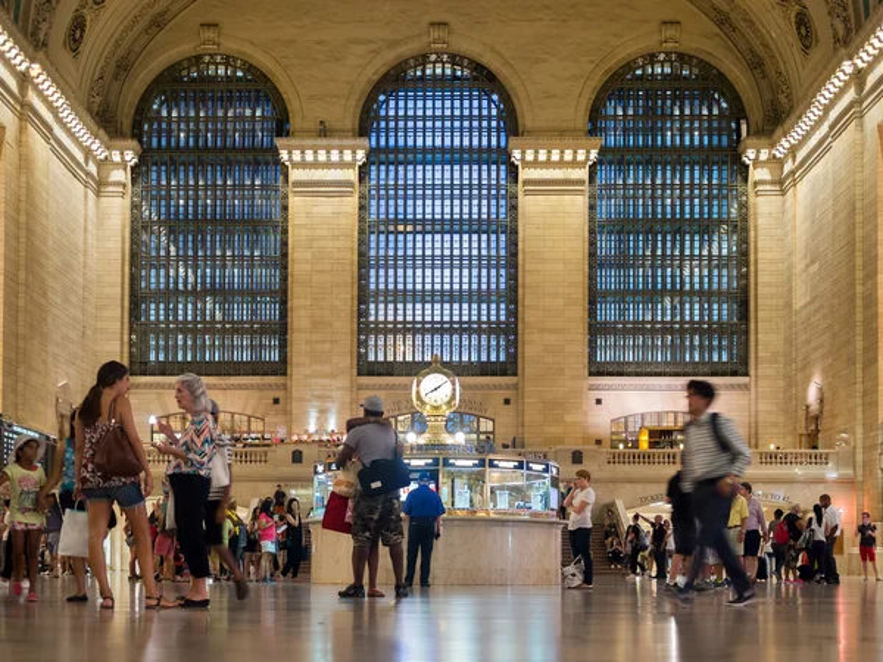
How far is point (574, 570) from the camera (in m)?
20.234
